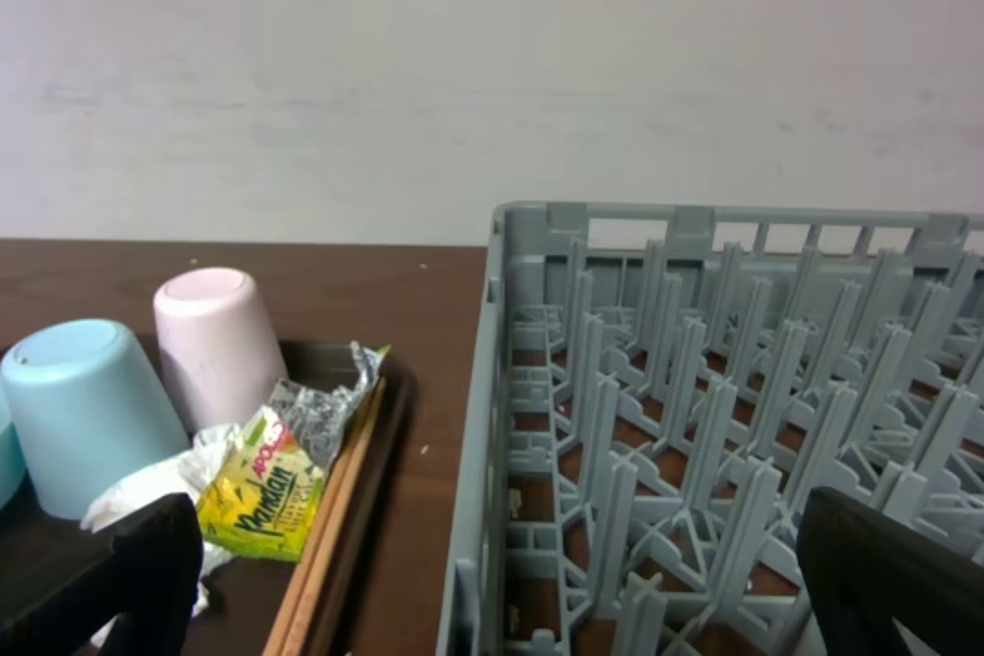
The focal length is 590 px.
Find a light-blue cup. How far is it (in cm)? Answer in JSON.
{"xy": [97, 425], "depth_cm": 28.2}
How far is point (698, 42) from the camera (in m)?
0.519
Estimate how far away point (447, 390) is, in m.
0.407
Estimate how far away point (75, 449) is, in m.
0.283
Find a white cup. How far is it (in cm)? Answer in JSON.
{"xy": [223, 367], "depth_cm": 33.6}
